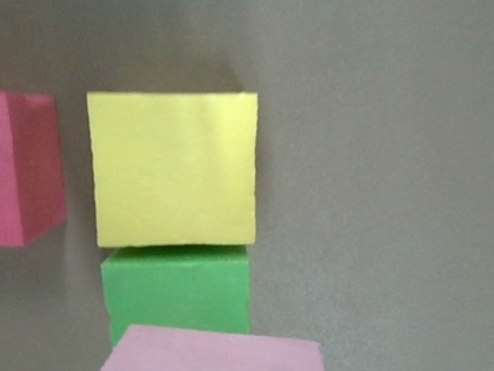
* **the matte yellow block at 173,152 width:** 61 millimeters
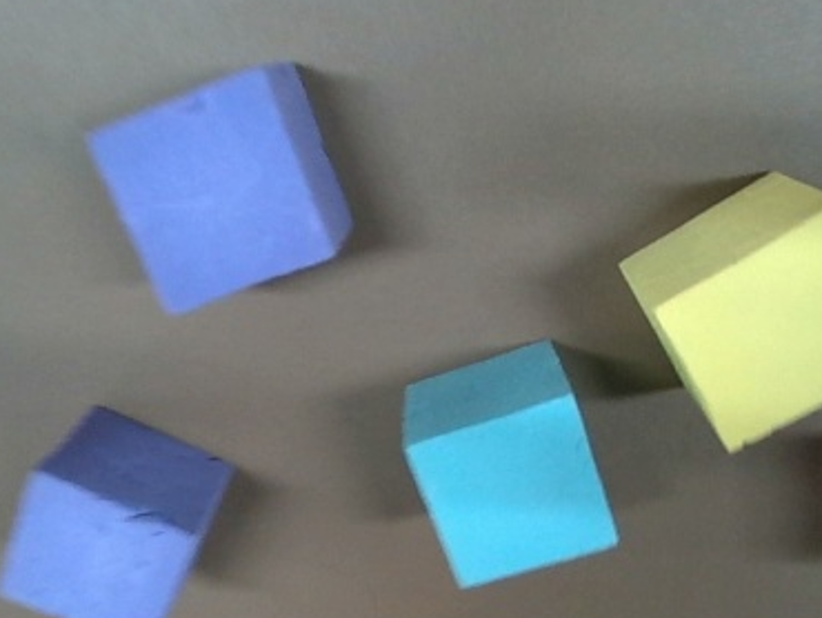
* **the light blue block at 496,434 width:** 60 millimeters
